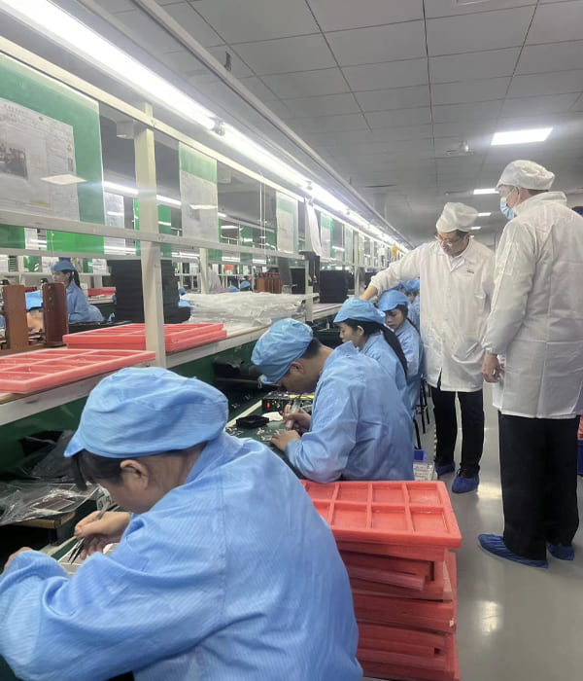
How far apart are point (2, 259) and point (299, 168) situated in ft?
10.3

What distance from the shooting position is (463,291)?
3.38 metres

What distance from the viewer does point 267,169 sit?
2732 mm

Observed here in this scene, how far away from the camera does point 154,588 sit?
0.74 meters

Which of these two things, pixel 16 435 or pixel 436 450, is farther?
pixel 436 450

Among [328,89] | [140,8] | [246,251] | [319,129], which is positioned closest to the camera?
[140,8]

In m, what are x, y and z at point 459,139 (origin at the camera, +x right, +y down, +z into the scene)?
(2.10, -2.51, 6.12)

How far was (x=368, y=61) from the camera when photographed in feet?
12.8

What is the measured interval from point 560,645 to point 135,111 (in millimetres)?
2598

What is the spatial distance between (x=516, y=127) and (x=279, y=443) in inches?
215

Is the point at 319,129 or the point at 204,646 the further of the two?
the point at 319,129

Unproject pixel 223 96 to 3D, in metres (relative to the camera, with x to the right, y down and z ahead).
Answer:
(-0.63, -2.29, 4.59)

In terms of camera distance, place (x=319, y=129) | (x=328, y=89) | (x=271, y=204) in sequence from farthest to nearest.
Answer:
(x=319, y=129) → (x=328, y=89) → (x=271, y=204)

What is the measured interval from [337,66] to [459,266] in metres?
1.98

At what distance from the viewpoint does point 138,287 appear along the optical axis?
277 cm

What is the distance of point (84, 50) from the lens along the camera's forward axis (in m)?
1.27

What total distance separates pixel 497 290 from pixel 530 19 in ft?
7.22

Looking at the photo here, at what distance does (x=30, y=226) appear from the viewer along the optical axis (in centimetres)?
112

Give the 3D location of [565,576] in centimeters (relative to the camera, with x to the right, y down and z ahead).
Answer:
(136, 117, 244)

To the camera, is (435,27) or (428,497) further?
(435,27)

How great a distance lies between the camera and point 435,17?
3.23 m

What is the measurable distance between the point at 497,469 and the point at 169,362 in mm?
3043

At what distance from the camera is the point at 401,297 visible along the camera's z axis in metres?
3.97
